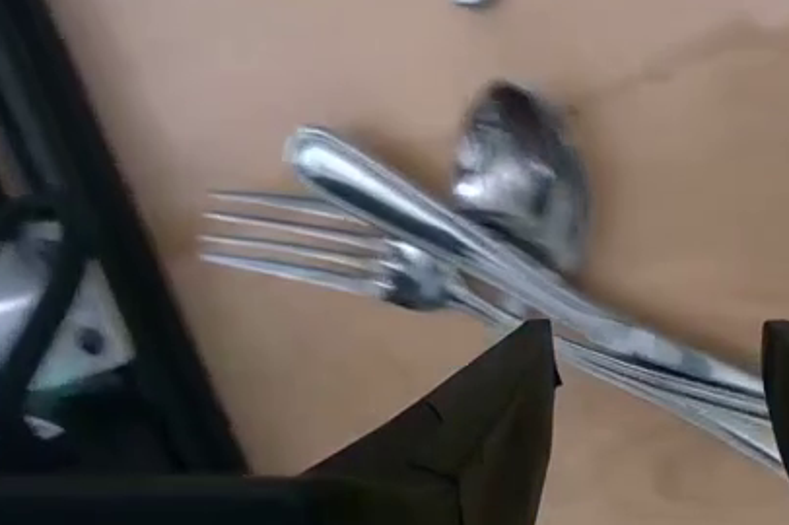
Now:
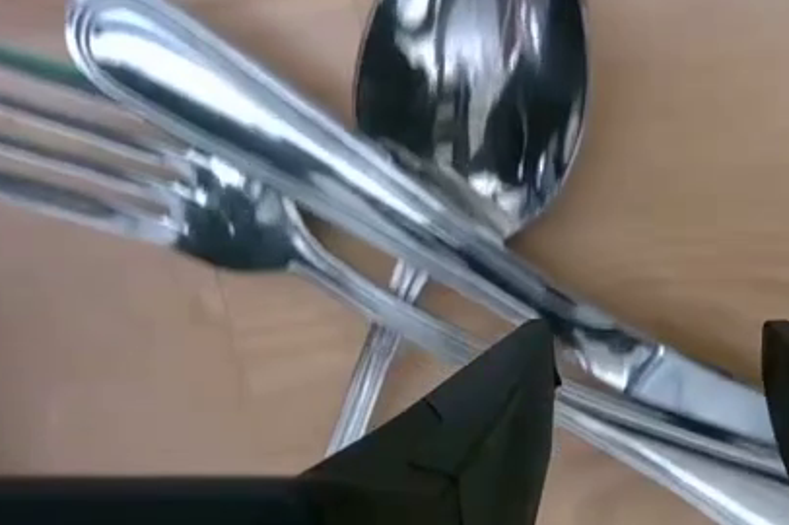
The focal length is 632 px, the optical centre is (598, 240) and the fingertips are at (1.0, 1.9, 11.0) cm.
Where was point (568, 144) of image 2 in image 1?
[573, 216]
